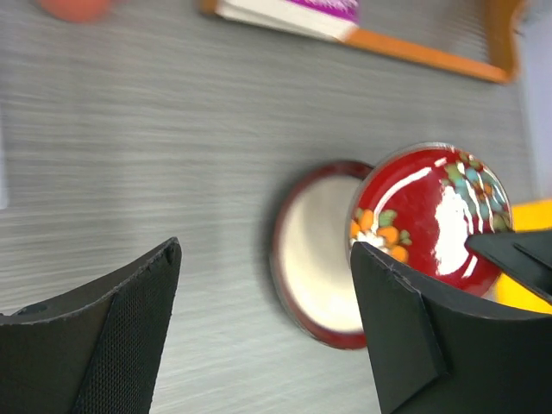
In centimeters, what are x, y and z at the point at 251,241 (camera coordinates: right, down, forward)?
(-2.5, 3.3, 33.5)

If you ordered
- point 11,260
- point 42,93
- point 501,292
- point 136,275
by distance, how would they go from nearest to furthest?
point 136,275 < point 11,260 < point 42,93 < point 501,292

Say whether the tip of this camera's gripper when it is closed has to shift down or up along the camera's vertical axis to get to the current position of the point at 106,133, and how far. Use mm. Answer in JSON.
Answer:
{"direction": "up", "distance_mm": 83}

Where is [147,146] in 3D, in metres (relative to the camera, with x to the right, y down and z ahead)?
(-0.116, -0.056, 0.303)

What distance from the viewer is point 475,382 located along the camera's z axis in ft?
0.212

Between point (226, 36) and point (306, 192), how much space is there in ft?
0.597

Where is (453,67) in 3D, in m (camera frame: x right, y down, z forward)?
(0.250, -0.200, 0.476)

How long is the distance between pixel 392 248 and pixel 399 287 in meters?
0.212

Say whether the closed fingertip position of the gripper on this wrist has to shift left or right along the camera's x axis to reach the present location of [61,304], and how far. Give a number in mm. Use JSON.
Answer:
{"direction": "left", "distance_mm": 48}

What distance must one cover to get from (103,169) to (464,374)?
0.294 m

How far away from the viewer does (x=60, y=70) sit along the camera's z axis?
0.280m

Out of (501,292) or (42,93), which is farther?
(501,292)

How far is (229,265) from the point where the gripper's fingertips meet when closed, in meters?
0.182

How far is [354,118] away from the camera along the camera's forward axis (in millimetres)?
409

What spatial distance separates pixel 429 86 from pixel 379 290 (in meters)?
0.451

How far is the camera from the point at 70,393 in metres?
0.069

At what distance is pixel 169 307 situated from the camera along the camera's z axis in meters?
0.133

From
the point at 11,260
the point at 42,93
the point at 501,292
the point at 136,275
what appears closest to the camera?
the point at 136,275

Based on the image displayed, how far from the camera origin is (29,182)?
261mm

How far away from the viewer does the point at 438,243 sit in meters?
0.303

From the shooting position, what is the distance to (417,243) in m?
0.301

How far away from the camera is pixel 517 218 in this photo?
0.524 m

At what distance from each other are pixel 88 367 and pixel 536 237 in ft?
1.120

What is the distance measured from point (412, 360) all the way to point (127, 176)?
0.892 feet

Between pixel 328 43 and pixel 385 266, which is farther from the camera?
pixel 328 43

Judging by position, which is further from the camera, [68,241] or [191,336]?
[191,336]

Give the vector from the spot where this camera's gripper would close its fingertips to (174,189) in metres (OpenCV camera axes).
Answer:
(-0.090, -0.036, 0.159)
